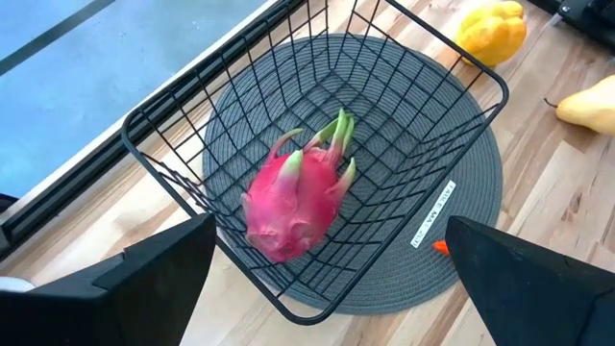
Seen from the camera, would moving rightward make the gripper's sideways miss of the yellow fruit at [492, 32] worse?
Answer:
No.
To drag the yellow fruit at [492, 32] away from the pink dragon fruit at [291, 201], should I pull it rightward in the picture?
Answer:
Yes.
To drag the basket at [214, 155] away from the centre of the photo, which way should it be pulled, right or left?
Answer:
Left.
